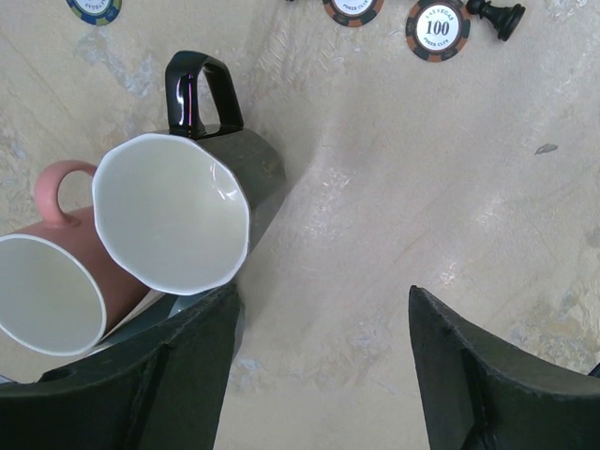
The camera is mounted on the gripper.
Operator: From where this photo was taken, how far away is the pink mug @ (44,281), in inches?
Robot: 10.8 inches
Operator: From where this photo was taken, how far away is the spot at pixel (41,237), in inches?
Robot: 9.4 inches
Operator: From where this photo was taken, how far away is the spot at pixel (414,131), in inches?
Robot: 10.7 inches
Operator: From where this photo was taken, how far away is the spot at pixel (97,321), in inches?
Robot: 10.7 inches
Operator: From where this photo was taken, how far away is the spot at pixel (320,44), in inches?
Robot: 10.5 inches
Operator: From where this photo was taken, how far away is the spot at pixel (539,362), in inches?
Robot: 3.0 inches
